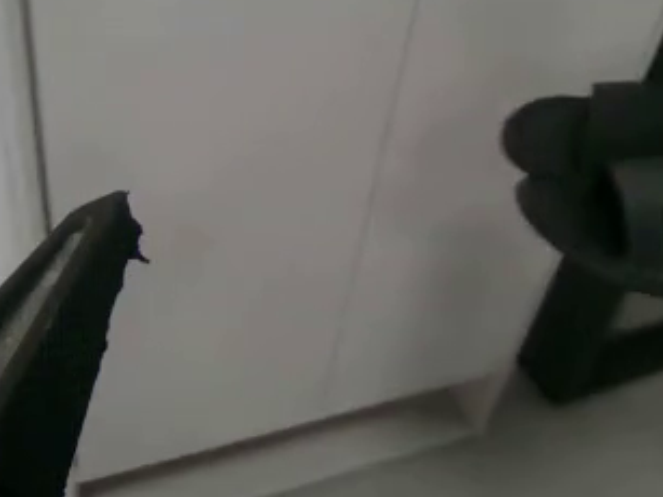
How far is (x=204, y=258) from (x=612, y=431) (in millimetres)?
610

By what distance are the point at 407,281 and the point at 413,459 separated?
0.937 feet

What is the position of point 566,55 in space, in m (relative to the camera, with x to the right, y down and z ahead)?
(0.167, -0.138, 0.500)

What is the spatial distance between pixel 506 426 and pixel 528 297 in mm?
232

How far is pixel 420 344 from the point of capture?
635 millimetres

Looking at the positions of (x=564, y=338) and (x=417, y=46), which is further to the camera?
(x=564, y=338)

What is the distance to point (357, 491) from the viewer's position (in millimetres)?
726

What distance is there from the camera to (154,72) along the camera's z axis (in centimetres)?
36.1

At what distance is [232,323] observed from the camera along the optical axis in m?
0.50

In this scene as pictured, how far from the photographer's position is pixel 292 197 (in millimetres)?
458

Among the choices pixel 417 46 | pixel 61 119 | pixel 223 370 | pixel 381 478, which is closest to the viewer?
pixel 61 119

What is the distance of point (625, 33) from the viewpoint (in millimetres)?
513

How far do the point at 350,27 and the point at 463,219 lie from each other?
0.20m

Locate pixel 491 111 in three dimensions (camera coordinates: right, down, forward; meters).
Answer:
(0.112, -0.097, 0.495)

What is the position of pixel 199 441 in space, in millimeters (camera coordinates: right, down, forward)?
(-108, 157, 578)

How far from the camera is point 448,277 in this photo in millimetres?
589

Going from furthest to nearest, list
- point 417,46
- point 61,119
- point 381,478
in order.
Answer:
point 381,478 > point 417,46 > point 61,119

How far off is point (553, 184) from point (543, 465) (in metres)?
0.57

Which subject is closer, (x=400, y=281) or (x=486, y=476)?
(x=400, y=281)

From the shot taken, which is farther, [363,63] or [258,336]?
[258,336]

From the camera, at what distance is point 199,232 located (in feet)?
1.44

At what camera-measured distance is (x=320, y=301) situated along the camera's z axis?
1.759 ft

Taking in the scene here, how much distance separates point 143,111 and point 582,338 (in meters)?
0.58
